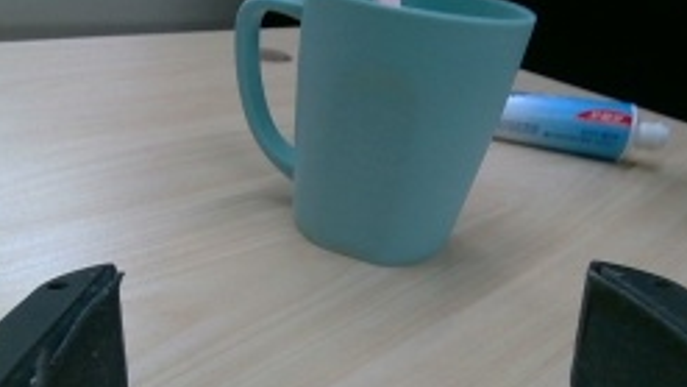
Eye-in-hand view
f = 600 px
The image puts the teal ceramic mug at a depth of 20.2 centimeters.
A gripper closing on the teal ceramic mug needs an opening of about 11.0 centimeters.
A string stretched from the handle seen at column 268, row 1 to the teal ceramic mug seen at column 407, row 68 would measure 7.9 centimeters.
